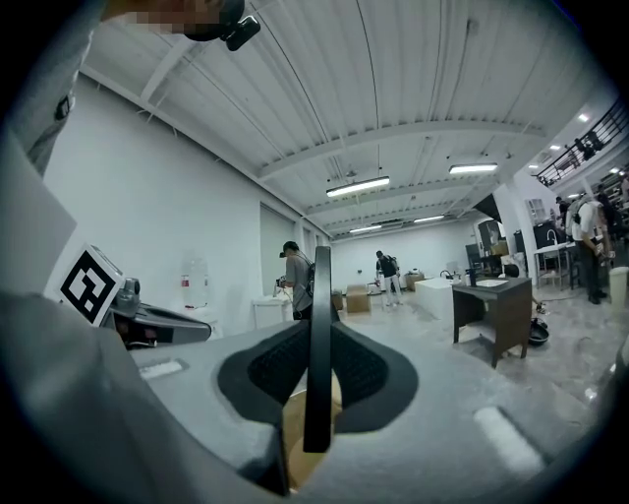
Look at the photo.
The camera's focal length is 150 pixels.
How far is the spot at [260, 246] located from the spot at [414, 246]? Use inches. 199.1 in
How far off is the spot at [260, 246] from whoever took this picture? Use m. 2.557 m
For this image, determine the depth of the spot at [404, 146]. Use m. 1.981 m
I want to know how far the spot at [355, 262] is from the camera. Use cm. 528.7 cm
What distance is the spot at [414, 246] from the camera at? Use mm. 4856 mm
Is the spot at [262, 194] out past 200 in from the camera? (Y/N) N
